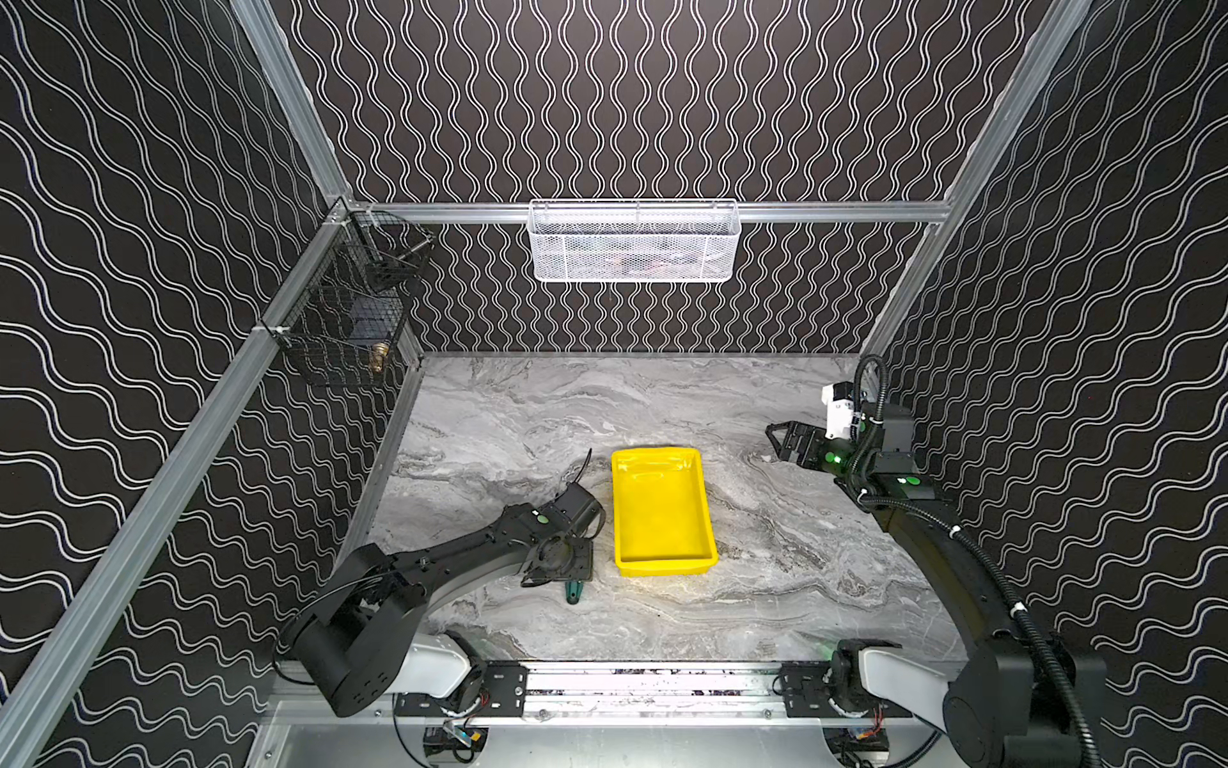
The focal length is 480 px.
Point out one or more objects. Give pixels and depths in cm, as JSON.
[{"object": "yellow plastic bin", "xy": [662, 514], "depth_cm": 93.5}, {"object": "aluminium base rail", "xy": [554, 692], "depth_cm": 76.8}]
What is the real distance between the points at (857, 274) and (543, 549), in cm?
91.6
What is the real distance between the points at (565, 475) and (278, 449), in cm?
50.4
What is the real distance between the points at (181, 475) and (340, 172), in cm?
62.1
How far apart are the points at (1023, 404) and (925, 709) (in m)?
0.526
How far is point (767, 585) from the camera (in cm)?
87.0
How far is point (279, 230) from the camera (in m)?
0.777
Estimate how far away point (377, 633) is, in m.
0.428
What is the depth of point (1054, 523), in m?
0.718
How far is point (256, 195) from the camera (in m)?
0.722
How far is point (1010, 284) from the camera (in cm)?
81.4
